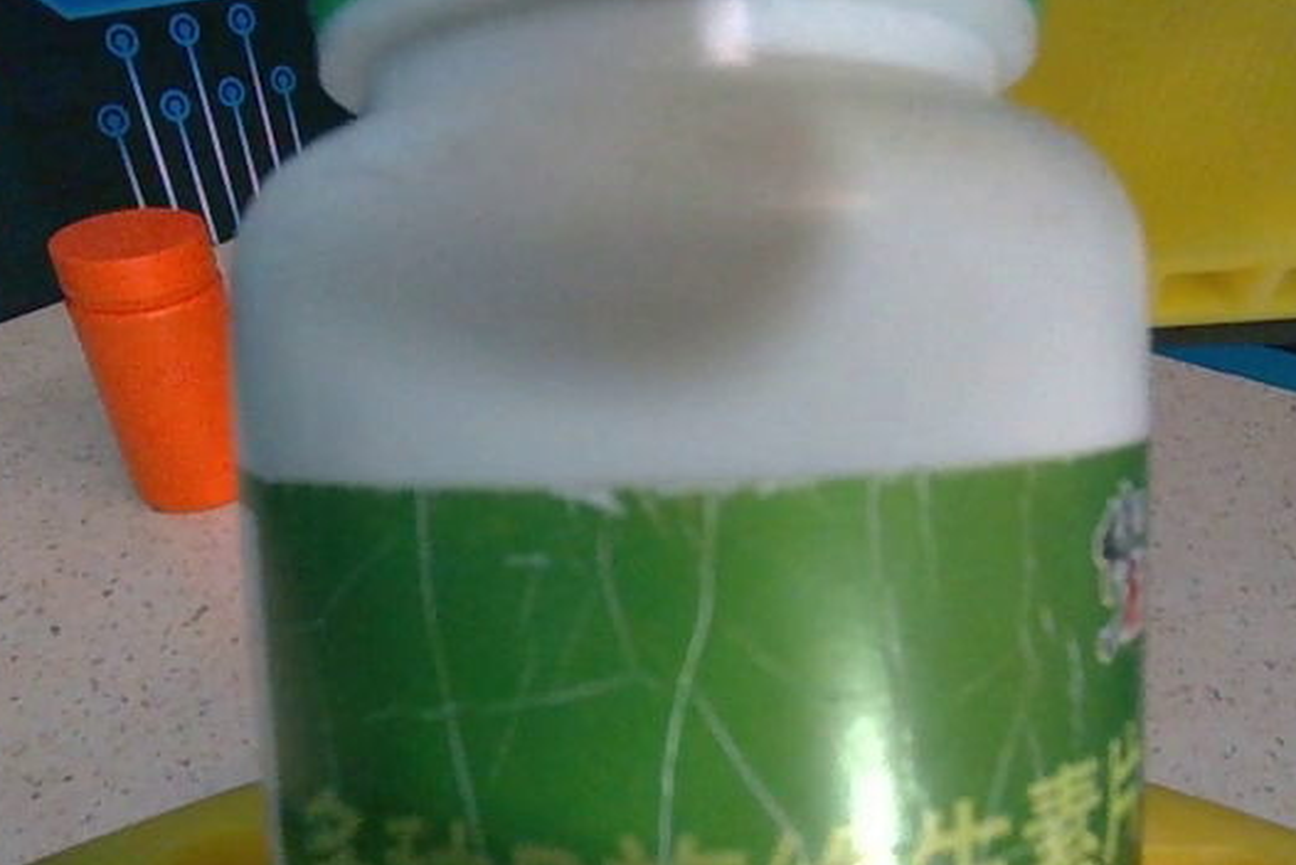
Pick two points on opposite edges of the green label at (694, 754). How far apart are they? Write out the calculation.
True span ≈ 4.6 cm
Edge pixels: (279, 770), (1139, 738)
Span in the image = √((1139 - 279)² + (770 - 738)²) = 861 px
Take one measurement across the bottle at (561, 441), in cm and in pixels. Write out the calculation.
True span ≈ 4.9 cm
Edge pixels: (242, 441), (1144, 441)
Span in the image = 1144 - 242 = 902 px
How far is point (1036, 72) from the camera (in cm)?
8.5
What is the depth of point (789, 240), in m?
0.045
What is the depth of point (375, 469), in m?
0.046
